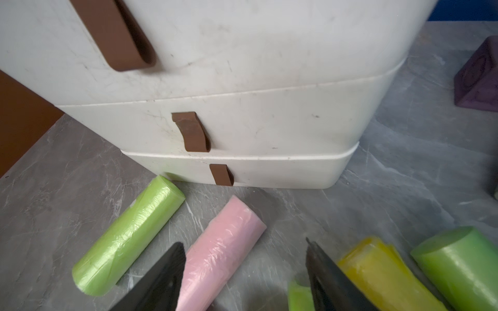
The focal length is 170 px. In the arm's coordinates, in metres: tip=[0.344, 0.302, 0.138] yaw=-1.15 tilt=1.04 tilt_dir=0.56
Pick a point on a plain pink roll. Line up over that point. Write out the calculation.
Plain pink roll: pixel (216, 254)
Spot straight below the gripper: (268, 261)
Gap right in the image ≈ -0.044 m
Gap up in the image ≈ 0.003 m
Image right, in the arm's axes = (cos(yaw), sin(yaw)) = (cos(-1.15), sin(-1.15)) = (0.408, -0.913)
Image up, in the arm's axes = (-sin(yaw), cos(yaw)) = (0.913, 0.408)
Move = gap right · image right + gap up · image up = -0.044 · (0.408, -0.913) + 0.003 · (0.913, 0.408) = (-0.015, 0.041) m
New position = tip + move = (0.344, 0.302) + (-0.015, 0.041) = (0.329, 0.343) m
Distance to move = √((-0.015)² + 0.041²) = 0.044 m
Lined up already (within 0.02 m)? 0.044 ≥ 0.02, so no
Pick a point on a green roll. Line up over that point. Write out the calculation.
Green roll: pixel (106, 261)
Spot straight below the gripper: (268, 261)
Gap right in the image ≈ -0.175 m
Gap up in the image ≈ -0.003 m
Image right, in the arm's axes = (cos(yaw), sin(yaw)) = (cos(-1.15), sin(-1.15)) = (0.408, -0.913)
Image up, in the arm's axes = (-sin(yaw), cos(yaw)) = (0.913, 0.408)
Move = gap right · image right + gap up · image up = -0.175 · (0.408, -0.913) + (-0.003) · (0.913, 0.408) = (-0.074, 0.159) m
New position = tip + move = (0.344, 0.302) + (-0.074, 0.159) = (0.270, 0.461) m
Distance to move = √((-0.074)² + 0.159²) = 0.175 m
Lined up already (within 0.02 m)? 0.175 ≥ 0.02, so no
